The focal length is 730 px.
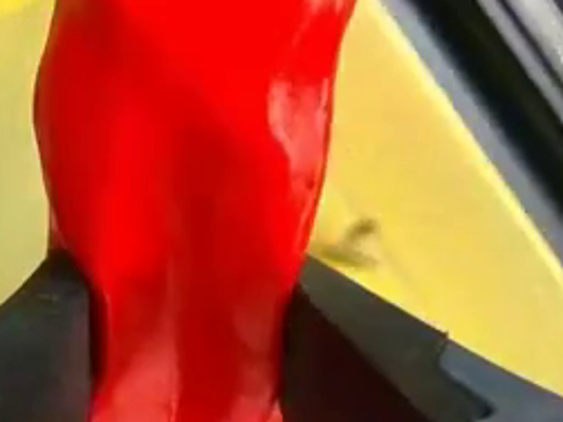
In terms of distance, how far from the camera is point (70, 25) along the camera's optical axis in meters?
0.080

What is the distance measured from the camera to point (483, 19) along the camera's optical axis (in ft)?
1.084

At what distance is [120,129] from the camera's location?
3.20 inches

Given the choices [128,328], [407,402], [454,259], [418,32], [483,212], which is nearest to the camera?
[407,402]

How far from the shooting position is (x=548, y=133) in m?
0.339

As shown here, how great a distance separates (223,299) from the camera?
9.1cm

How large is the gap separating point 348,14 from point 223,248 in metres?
0.030

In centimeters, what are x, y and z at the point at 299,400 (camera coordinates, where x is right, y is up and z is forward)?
(0.2, -2.4, 9.6)

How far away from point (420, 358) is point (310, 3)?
38 mm

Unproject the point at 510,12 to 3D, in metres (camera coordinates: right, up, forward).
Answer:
(0.095, 0.085, 0.332)

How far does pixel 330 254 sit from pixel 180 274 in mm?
176

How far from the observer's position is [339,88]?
0.871 ft

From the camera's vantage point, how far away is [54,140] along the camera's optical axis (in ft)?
0.278

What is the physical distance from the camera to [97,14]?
7.7 cm

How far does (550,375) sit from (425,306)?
0.048 meters

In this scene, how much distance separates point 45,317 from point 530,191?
29.5 cm

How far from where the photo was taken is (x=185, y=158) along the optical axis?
0.084 meters

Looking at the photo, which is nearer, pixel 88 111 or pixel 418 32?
pixel 88 111

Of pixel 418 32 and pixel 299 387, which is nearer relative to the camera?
pixel 299 387

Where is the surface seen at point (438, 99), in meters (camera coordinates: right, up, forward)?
(0.047, 0.035, 0.240)

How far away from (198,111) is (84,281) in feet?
0.088

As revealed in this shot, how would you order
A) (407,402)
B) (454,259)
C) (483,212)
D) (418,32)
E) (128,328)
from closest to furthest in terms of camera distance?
(407,402)
(128,328)
(483,212)
(454,259)
(418,32)
